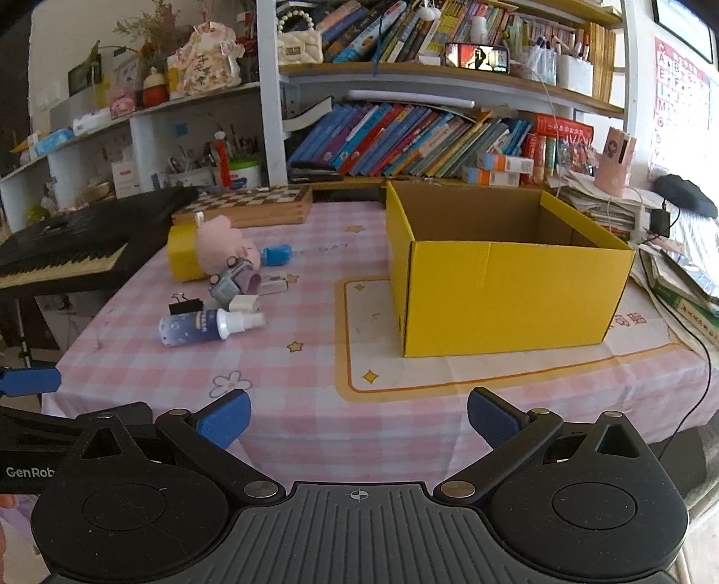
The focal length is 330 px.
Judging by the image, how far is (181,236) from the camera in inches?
16.74

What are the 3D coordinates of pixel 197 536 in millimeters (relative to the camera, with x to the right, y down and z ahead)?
(-26, 36, 40)

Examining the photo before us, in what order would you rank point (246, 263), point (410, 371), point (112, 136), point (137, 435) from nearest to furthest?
1. point (137, 435)
2. point (410, 371)
3. point (246, 263)
4. point (112, 136)

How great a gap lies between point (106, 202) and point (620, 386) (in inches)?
47.11

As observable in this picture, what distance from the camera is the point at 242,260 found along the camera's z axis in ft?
1.375

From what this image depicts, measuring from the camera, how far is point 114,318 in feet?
1.291

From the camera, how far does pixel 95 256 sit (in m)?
0.552

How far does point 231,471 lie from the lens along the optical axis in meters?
0.061

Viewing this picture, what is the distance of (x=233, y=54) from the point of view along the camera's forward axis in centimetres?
54.9

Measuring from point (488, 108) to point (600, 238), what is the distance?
1.994ft

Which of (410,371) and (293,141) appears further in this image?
(293,141)

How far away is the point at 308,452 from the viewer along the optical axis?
11.24 inches

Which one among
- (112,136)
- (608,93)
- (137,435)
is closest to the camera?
(137,435)

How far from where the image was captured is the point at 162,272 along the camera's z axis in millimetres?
497

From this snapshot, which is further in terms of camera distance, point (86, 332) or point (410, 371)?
point (86, 332)

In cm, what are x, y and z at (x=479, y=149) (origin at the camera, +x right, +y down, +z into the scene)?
(29.8, -40.7, 74.2)

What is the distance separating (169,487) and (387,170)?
837 mm

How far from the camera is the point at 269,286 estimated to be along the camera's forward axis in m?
0.442

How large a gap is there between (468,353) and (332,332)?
14.5 centimetres

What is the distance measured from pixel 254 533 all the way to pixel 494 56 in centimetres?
85.0

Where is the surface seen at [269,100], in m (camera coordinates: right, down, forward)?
(-0.200, -0.460, 0.612)

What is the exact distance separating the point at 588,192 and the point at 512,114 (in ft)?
1.076

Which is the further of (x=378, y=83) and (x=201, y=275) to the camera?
(x=378, y=83)
